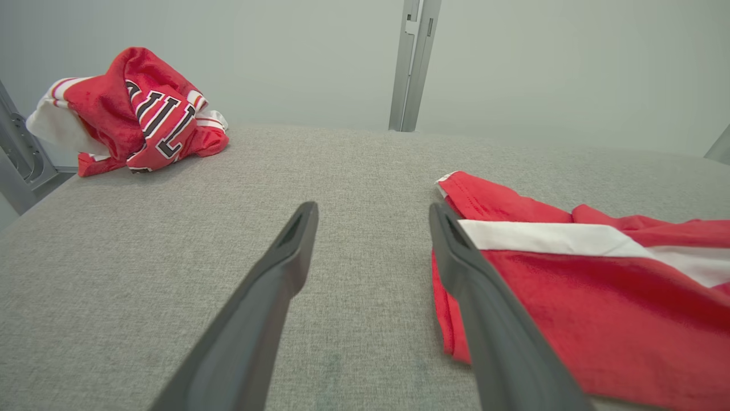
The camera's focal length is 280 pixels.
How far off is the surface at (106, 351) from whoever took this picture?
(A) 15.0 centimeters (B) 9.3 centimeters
A
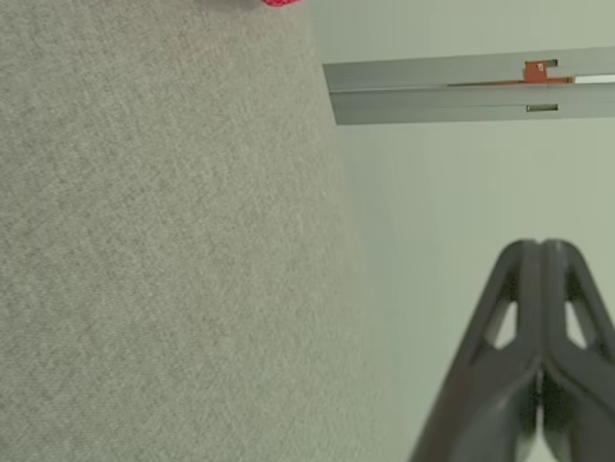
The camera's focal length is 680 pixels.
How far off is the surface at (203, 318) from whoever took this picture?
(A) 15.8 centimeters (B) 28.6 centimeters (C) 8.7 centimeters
B
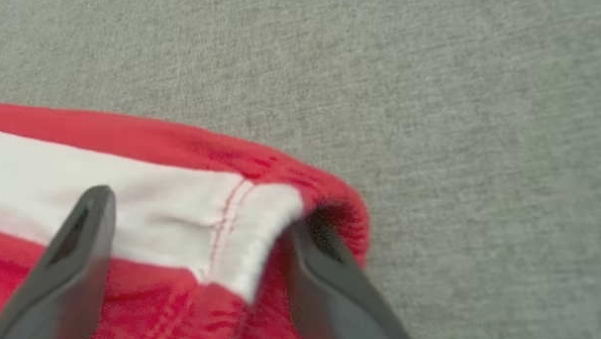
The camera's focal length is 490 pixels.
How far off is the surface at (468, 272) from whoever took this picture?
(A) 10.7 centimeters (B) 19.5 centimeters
A
